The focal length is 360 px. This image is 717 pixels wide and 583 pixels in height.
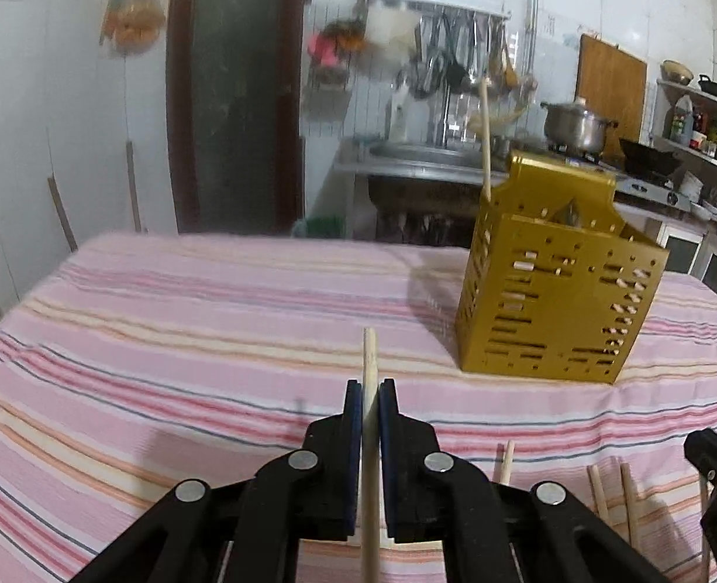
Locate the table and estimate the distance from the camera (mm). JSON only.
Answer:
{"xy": [165, 340], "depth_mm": 274}

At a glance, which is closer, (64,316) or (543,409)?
(543,409)

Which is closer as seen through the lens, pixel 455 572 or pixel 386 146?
pixel 455 572

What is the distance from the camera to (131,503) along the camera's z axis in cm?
15.1

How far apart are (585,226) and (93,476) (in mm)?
423

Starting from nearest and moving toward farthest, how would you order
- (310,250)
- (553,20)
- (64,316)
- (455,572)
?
(455,572) < (64,316) < (310,250) < (553,20)

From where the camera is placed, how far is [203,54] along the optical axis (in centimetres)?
121.5

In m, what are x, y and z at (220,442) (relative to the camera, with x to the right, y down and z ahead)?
(-0.087, 0.093, 0.199)

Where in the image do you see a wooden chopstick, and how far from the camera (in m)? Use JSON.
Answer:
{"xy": [370, 492], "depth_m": 0.100}

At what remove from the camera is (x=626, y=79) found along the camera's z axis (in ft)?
3.76

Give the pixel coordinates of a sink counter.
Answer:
(417,158)

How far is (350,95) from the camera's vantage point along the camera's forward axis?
1.31 meters

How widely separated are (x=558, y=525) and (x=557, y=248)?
0.20m

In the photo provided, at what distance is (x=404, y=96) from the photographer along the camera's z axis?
1.27 meters

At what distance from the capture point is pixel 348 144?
49.46 inches

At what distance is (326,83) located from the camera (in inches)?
45.79

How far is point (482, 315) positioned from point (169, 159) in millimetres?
1671

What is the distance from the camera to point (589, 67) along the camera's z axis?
115.1cm

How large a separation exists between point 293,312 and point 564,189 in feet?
0.86

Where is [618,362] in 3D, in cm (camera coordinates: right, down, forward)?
(22.2, 5.9, 24.7)

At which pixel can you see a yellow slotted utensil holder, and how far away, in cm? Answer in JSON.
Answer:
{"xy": [560, 287], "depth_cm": 22.6}
